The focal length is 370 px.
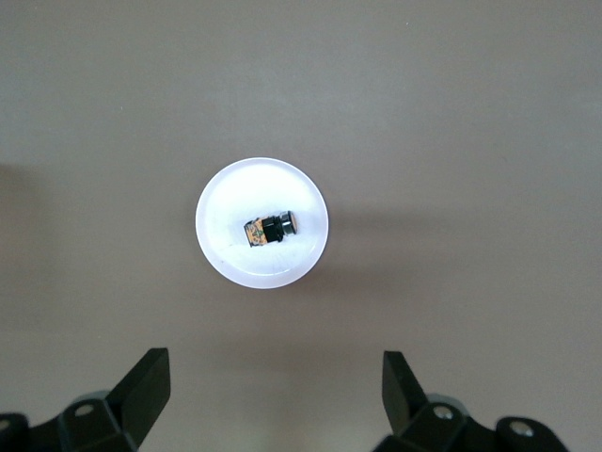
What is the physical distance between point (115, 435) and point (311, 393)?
526mm

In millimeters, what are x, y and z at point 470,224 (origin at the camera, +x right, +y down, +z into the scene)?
(238, -4, 515)

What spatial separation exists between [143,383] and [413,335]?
489 mm

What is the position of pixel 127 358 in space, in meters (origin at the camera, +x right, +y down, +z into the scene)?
(-0.276, 0.205, 0.567)

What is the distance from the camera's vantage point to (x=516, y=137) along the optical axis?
0.492 m

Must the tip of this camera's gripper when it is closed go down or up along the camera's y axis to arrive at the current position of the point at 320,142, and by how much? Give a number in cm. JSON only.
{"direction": "up", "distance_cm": 17.6}

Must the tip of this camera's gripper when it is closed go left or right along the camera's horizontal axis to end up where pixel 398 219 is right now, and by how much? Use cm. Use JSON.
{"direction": "right", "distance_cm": 14.6}

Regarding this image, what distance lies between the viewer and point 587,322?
535 millimetres

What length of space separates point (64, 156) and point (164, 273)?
21.7 centimetres

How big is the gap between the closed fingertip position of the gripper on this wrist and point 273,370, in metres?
0.433

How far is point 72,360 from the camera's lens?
1.871 ft

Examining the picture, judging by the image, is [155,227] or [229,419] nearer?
[155,227]

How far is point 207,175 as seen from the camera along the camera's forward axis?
0.514 meters

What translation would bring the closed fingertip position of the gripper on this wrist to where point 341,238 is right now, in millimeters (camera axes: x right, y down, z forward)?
(66, -44, 361)

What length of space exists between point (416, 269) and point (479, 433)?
0.441m

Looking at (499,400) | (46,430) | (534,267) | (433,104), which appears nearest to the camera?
(46,430)

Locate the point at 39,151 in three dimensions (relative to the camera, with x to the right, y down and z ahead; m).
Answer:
(-0.376, -0.109, 0.513)

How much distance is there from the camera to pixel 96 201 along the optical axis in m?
0.524

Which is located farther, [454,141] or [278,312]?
[278,312]

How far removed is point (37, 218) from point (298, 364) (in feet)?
1.465

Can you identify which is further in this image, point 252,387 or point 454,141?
point 252,387

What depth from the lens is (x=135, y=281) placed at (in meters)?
0.545

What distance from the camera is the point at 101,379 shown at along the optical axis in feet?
1.885

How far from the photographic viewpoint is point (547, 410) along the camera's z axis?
0.560m

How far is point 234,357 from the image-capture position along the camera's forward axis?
0.562 m

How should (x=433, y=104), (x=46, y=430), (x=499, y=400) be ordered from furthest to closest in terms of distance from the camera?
(x=499, y=400) → (x=433, y=104) → (x=46, y=430)

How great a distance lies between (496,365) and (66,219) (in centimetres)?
68.0
